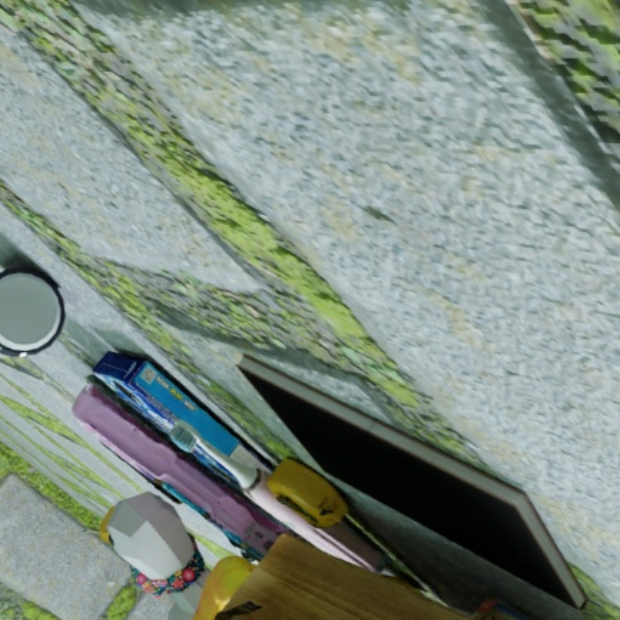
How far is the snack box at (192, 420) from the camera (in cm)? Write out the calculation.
Endpoints: (106, 352), (259, 483)
True size ≈ 16.0 cm
Size in pixels = √((259 − 106)² + (483 − 352)²) = 201 px
Focal length ≈ 1310 px
Depth = focal length × true size ÷ size in pixels = 1310 × 16.0 ÷ 201 = 104.3 cm
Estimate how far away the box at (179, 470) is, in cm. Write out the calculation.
Endpoints: (78, 393), (272, 546)
True size ≈ 21.9 cm
Size in pixels = √((272 − 78)² + (546 − 393)²) = 247 px
Depth = focal length × true size ÷ size in pixels = 1310 × 21.9 ÷ 247 = 116.1 cm
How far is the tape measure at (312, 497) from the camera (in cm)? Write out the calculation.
Endpoints: (274, 468), (343, 519)
True size ≈ 6.4 cm
Size in pixels = √((343 − 274)² + (519 − 468)²) = 86 px
Depth = focal length × true size ÷ size in pixels = 1310 × 6.4 ÷ 86 = 97.5 cm
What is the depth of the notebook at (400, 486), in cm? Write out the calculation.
Endpoints: (239, 363), (583, 607)
True size ≈ 24.9 cm
Size in pixels = √((583 − 239)² + (607 − 363)²) = 422 px
Depth = focal length × true size ÷ size in pixels = 1310 × 24.9 ÷ 422 = 77.3 cm
